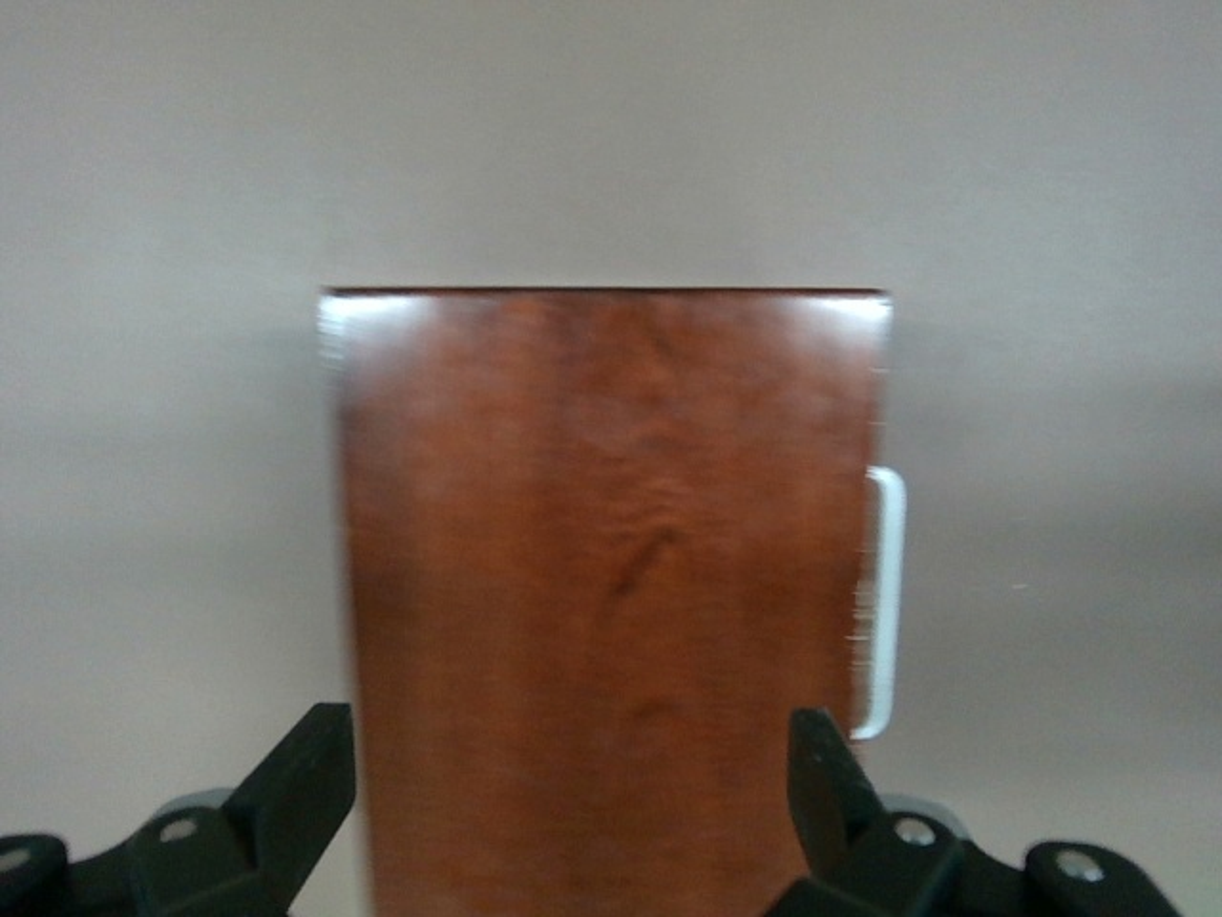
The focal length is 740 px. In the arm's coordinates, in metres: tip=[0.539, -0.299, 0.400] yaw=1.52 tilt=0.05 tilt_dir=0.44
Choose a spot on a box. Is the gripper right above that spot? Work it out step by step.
Box: at (613, 591)
Spot straight below the gripper: (585, 542)
Offset right in the image ≈ 0.012 m
Offset up in the image ≈ -0.025 m
Image right, in the arm's axes = (cos(yaw), sin(yaw)) = (cos(1.52), sin(1.52)) = (0.051, 0.999)
Image up, in the arm's axes = (-sin(yaw), cos(yaw)) = (-0.999, 0.051)
Move = offset right × image right + offset up × image up = 0.012 × (0.051, 0.999) + (-0.025) × (-0.999, 0.051) = (0.026, 0.011) m
Goal = tip + move = (0.539, -0.299) + (0.026, 0.011) = (0.565, -0.288) m
Distance to move = √(0.026² + 0.011²) = 0.028 m
Lined up (within 0.02 m)? 0.028 ≥ 0.02, so no
